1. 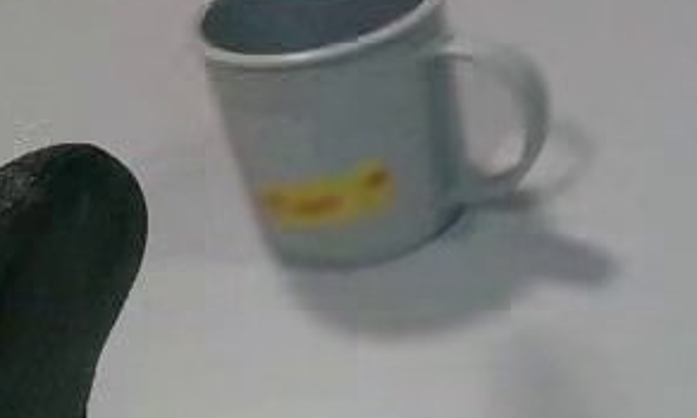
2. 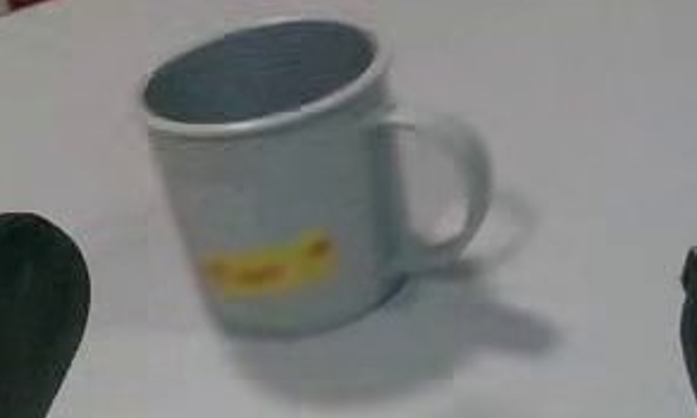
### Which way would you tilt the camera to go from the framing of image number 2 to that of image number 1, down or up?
Down

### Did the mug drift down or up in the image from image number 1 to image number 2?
Down

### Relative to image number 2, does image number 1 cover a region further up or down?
Down

